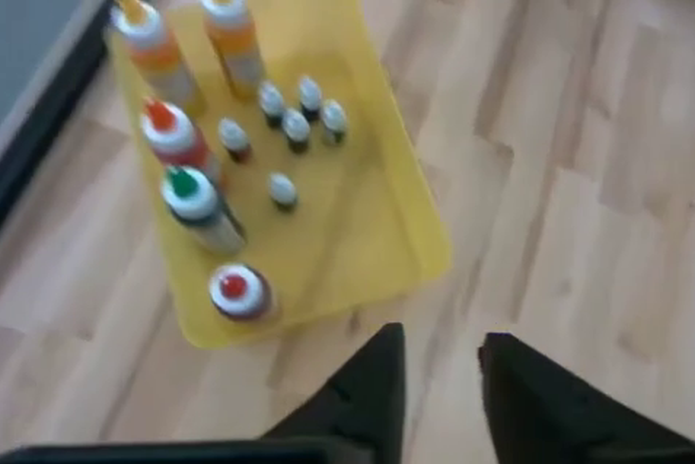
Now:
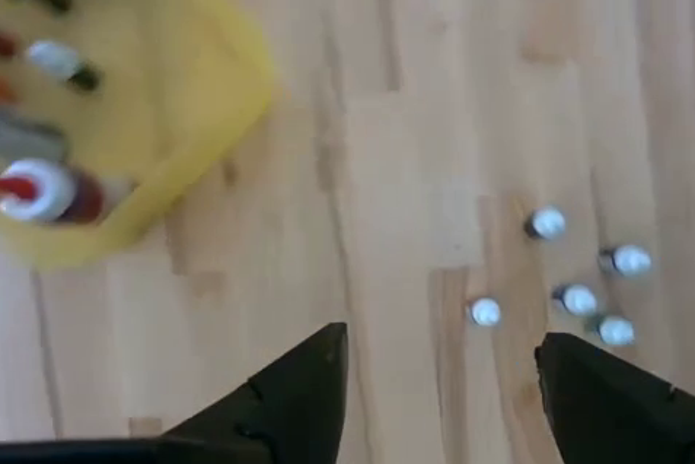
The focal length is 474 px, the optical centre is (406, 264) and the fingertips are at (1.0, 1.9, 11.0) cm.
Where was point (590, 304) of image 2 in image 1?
out of view
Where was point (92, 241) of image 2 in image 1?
[223, 332]
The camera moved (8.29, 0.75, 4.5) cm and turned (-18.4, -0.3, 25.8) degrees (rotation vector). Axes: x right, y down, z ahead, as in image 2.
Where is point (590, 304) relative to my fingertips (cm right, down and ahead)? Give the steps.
Match in image 1: out of view, so can't triangulate
Depth ≈ 30.7 cm
Right of the camera = (x − centre x) × depth ÷ focal length = (590 − 406) × 30.7 ÷ 474 = 11.9 cm
Down from the camera = (y − centre y) × depth ÷ focal length = (304 − 264) × 30.7 ÷ 474 = 2.6 cm
From the fingertips = (right, down, depth) − fingertips = (11.9, 2.6, 30.7) − (1.0, 1.9, 11.0) = (10.9, 0.7, 19.7) cm
Is that point where the fingertips would close? no
